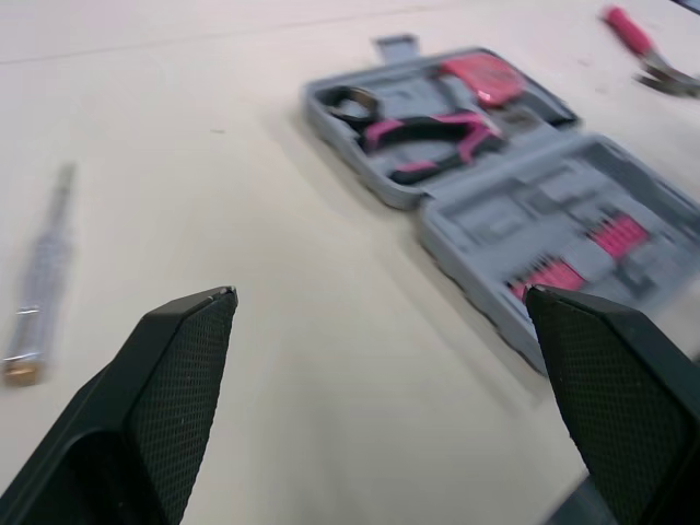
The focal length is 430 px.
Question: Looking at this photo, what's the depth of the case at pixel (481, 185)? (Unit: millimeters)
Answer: 265mm, roughly.

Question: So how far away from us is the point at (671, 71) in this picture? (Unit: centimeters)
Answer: About 44.9cm.

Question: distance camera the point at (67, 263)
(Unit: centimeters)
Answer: Roughly 20.7cm from the viewpoint.

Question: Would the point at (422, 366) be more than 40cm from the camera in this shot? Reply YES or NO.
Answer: NO.

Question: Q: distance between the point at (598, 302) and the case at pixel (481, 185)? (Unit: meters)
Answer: About 0.195m apart.

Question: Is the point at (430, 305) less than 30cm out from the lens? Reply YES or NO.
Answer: YES.

